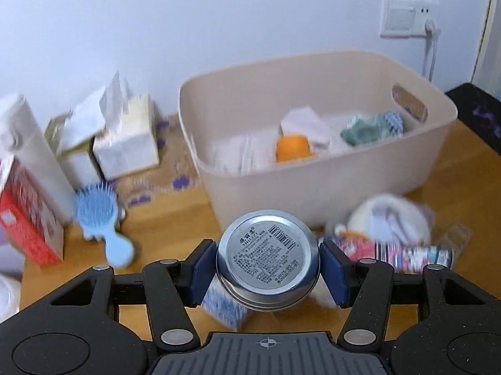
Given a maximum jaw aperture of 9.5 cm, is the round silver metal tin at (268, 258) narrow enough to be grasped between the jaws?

Yes

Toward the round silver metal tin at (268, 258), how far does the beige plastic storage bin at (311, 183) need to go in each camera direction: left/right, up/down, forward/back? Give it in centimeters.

Left: 3.7 cm, down: 2.5 cm, back: 13.6 cm

